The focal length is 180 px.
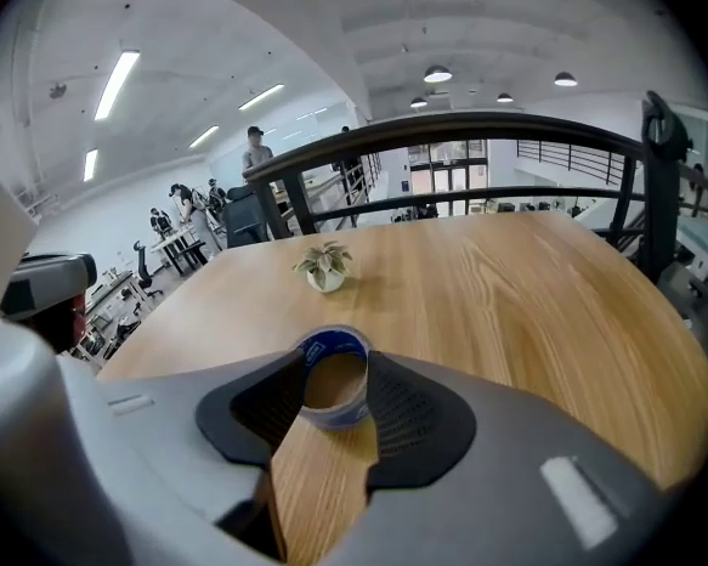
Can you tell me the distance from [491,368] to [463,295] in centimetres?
11.2

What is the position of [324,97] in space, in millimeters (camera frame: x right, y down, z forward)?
(-650, -4692, 3316)

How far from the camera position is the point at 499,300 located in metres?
0.23

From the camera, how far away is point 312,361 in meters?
0.21

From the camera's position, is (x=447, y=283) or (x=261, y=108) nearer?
(x=447, y=283)

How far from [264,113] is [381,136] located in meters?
5.85

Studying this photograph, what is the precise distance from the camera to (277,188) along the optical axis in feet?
6.41

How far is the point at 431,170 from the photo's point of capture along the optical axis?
6658mm

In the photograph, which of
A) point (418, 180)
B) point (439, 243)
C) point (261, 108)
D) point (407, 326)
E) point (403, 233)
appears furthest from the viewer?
point (418, 180)

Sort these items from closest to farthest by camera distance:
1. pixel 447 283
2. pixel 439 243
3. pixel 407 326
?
pixel 407 326 < pixel 447 283 < pixel 439 243

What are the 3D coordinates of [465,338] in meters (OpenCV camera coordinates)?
(0.134, 0.067, 0.202)

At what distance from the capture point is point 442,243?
366 mm

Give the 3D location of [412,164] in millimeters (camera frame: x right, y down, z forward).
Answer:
(2504, -4849, 6610)

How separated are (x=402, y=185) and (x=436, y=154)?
192.2 centimetres

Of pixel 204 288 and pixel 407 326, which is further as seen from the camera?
pixel 204 288

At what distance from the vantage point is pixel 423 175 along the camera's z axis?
22.475 ft

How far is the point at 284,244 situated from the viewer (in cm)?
56.4

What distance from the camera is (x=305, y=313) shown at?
0.30 m

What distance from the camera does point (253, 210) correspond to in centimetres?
139.5

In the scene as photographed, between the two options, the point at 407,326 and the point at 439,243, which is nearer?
the point at 407,326

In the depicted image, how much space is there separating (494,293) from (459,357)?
0.400 feet

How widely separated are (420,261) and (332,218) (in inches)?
16.83

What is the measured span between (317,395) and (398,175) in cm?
826.5
